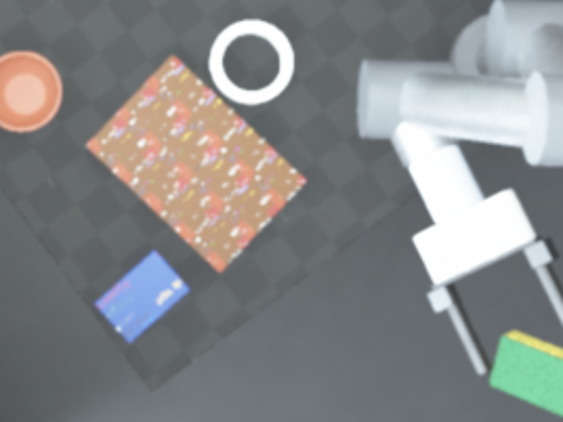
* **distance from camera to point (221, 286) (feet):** 4.9
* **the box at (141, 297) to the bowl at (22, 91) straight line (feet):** 1.0
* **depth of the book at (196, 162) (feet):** 4.9
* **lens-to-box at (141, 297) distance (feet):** 4.8
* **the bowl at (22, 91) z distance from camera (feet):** 4.9
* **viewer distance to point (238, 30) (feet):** 4.9
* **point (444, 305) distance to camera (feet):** 4.6
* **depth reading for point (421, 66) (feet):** 4.6
